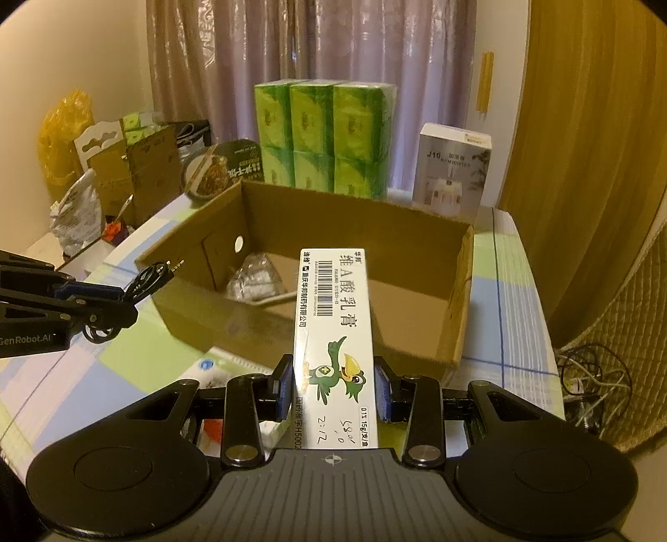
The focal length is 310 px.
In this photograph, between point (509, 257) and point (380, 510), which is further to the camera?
point (509, 257)

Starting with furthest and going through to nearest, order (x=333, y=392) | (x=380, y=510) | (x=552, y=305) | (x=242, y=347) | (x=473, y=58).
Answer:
(x=473, y=58), (x=552, y=305), (x=242, y=347), (x=333, y=392), (x=380, y=510)

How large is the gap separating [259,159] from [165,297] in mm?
486

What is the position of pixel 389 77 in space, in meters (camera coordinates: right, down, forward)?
(0.254, -0.965, 1.177)

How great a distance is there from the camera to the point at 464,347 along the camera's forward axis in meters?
0.368

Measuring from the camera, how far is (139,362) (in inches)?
13.27

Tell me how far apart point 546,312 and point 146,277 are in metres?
0.988

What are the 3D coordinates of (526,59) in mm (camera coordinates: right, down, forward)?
(399, -470, 416)

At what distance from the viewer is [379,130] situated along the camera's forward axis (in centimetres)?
45.9

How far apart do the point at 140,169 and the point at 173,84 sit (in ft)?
2.854

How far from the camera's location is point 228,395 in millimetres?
81

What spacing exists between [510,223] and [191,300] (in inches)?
25.69

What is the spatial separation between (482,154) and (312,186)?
0.325m

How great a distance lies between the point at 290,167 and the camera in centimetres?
57.3

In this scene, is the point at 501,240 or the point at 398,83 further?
the point at 398,83

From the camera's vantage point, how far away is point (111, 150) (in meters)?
0.936

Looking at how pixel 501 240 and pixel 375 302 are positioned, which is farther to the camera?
pixel 501 240

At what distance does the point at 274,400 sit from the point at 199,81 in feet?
6.295

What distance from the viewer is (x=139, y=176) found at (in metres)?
1.051

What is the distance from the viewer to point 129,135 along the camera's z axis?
115.9 cm

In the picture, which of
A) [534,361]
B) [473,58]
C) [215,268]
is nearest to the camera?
[534,361]

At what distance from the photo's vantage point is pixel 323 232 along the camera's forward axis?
434 mm

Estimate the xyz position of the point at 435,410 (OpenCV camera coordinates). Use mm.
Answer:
(27, 32, 74)
